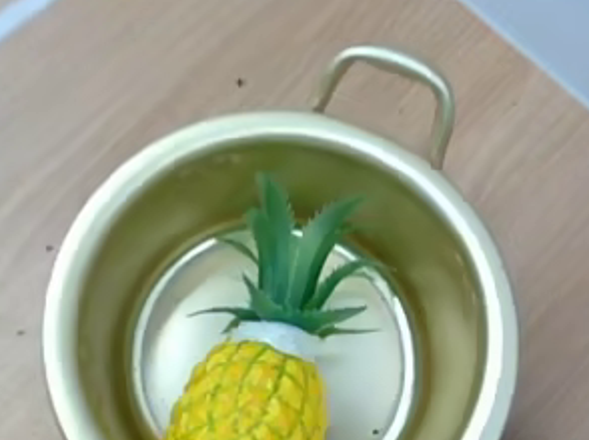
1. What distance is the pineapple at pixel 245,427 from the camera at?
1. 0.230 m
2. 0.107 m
1
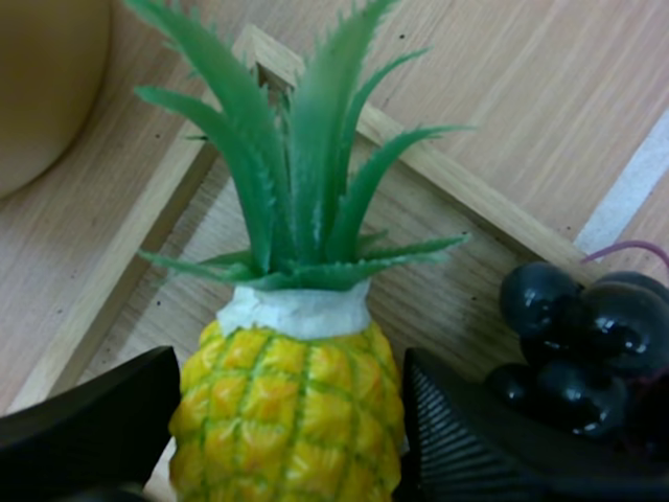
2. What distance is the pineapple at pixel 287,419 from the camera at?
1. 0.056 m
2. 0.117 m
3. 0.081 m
3
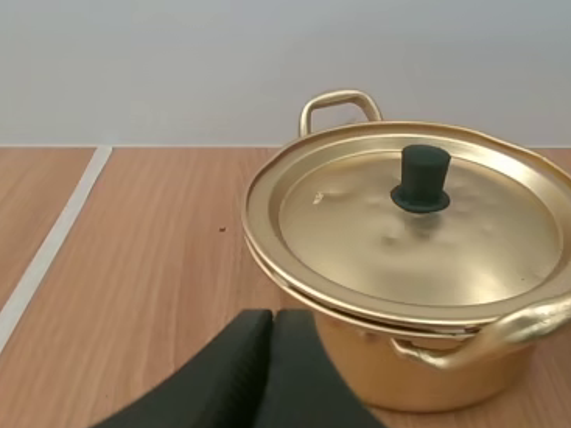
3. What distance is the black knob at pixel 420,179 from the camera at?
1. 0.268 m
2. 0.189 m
1
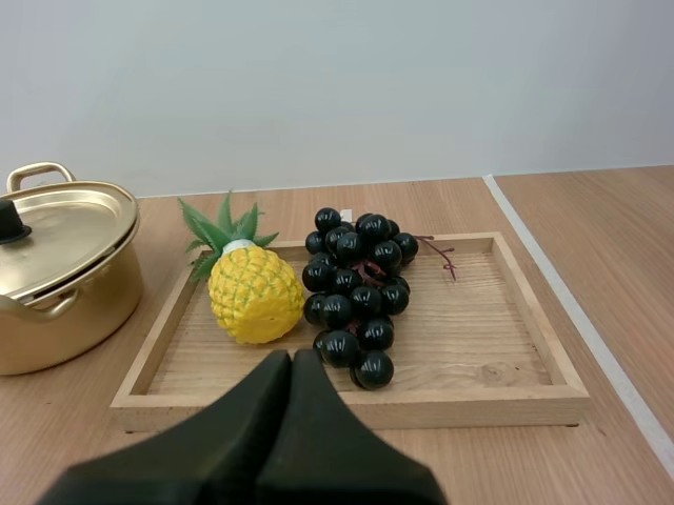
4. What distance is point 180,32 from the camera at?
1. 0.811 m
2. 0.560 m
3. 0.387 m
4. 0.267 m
3
